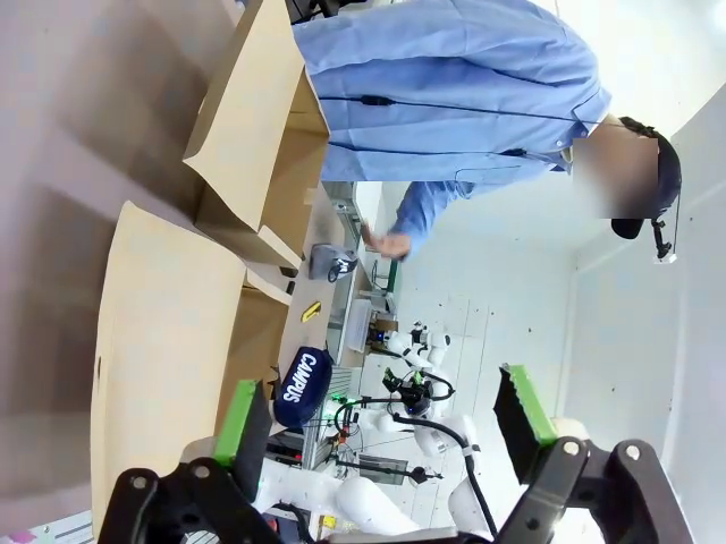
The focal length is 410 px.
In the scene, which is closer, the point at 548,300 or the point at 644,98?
the point at 644,98

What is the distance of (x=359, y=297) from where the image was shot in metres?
2.23

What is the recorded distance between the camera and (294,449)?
237.9cm

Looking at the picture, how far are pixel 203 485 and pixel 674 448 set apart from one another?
279.9 cm

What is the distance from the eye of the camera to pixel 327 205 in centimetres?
103.6

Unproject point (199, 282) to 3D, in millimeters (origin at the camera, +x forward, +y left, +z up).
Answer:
(347, 146, -4)

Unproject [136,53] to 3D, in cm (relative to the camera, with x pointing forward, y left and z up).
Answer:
(30.0, 21.0, 20.8)

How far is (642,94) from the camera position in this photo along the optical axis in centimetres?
200.0

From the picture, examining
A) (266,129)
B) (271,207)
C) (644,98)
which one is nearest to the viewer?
(266,129)

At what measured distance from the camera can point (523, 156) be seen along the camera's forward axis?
0.79 metres

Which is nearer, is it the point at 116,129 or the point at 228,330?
the point at 116,129

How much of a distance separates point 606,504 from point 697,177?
2.95 m

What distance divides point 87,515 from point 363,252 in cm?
199.9

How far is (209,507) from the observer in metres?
0.08

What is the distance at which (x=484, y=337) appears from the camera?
11.701 ft

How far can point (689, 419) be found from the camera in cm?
178.2

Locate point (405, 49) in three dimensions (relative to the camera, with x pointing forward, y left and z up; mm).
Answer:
(608, -70, 380)

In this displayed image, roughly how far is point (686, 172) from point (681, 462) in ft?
6.19

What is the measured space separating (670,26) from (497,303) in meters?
2.73

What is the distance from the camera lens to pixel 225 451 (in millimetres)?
103

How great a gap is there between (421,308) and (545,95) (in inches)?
120.34

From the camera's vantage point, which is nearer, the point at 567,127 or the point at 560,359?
the point at 567,127

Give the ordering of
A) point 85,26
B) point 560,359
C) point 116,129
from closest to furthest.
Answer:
point 85,26 < point 116,129 < point 560,359
